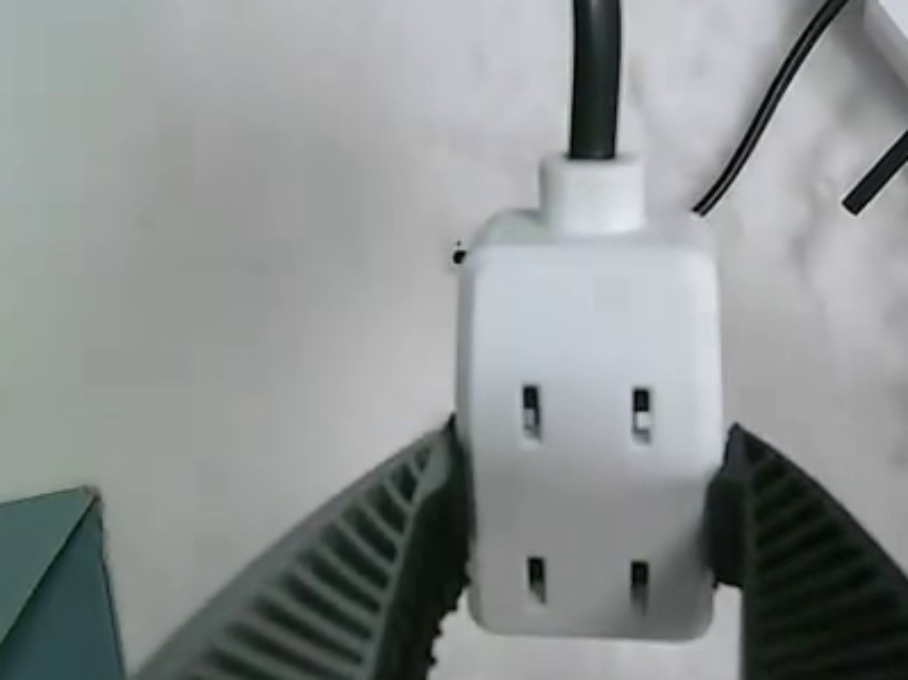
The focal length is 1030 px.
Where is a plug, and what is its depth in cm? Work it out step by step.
Pixel: (590, 412)
Edges: (590, 162), (590, 635)
Size in pixels = 635 - 162 = 473 px
Physical size ~ 5.4 cm
Distance from the camera = focal length * physical size / size in pixels = 1030 * 5.4 / 473 = 11.8 cm
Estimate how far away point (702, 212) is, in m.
0.232
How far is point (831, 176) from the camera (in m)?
0.231
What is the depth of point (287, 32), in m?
0.258
